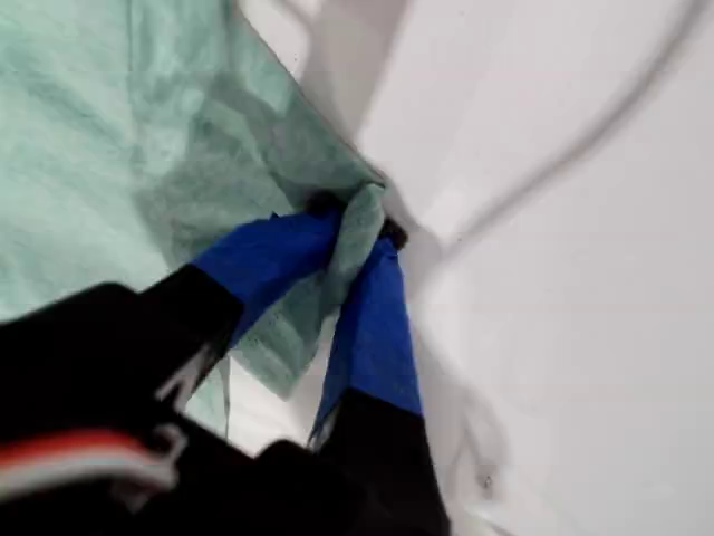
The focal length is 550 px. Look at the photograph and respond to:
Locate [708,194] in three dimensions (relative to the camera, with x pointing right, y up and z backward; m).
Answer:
(0.091, 0.019, -0.142)

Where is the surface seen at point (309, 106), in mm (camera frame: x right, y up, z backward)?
(-13, 46, -158)

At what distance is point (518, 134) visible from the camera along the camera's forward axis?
14.9cm

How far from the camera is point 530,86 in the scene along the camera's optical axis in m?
0.143

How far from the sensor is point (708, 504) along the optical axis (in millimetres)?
188

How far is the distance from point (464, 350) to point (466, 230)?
4.6cm

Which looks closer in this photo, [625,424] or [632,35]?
[632,35]

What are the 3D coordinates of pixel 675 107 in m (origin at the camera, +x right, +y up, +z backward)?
(0.079, 0.039, -0.135)

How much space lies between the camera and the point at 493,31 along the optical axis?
0.139m

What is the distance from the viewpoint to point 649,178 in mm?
144

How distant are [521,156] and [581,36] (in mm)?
32

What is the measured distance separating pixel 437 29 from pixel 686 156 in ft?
0.233

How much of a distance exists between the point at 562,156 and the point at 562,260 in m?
0.032

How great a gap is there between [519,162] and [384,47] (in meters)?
0.049

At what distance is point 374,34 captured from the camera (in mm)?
149

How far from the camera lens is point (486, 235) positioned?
0.546ft

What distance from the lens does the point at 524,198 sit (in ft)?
0.516

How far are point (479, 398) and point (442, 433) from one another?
0.083ft

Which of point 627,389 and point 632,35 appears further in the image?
point 627,389

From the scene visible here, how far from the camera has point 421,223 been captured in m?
0.172
